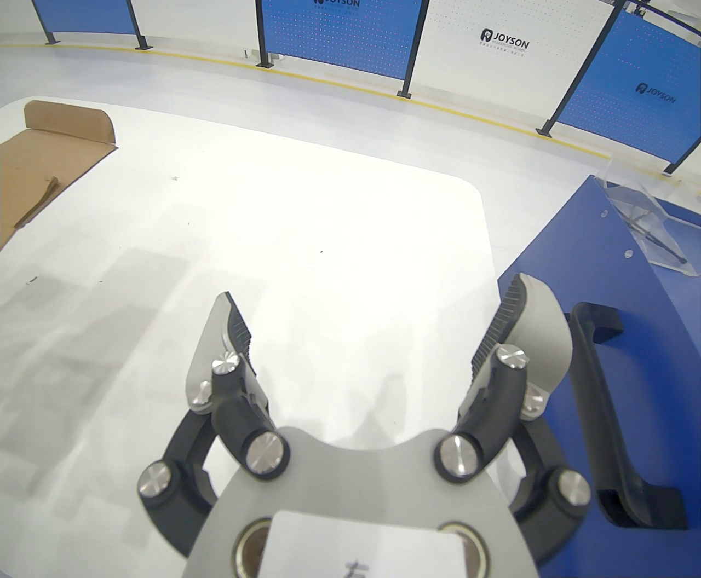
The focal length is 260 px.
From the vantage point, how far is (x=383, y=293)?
1.011 ft

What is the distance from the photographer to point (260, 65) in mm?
2752

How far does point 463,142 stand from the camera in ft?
7.41

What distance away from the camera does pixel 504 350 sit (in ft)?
0.26

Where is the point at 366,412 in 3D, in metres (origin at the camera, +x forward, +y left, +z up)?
(0.229, -0.007, -0.116)

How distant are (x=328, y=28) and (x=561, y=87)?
2.21 meters

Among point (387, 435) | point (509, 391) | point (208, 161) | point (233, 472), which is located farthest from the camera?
point (208, 161)

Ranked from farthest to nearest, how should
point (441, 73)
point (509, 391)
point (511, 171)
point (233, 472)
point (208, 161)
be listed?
point (441, 73) > point (511, 171) > point (208, 161) > point (233, 472) > point (509, 391)

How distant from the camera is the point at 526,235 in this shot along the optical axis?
5.325 ft

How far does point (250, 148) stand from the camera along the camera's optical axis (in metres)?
0.45

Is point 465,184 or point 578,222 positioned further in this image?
point 465,184

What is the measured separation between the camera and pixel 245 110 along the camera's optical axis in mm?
2105

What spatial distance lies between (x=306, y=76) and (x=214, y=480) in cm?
350.3

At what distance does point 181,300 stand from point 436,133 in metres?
2.58

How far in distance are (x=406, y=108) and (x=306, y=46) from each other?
1.20 m

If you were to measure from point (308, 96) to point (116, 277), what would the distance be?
2783 millimetres

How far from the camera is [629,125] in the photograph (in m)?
2.23

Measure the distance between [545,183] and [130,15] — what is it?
4693 millimetres

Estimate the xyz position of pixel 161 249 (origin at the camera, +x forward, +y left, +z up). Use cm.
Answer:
(29.7, 23.3, 3.5)

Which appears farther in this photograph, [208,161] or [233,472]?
[208,161]

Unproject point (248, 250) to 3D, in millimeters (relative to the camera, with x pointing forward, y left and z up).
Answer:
(315, 134, 35)

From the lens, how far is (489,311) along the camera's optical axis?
315mm

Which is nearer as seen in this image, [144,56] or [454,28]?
[454,28]
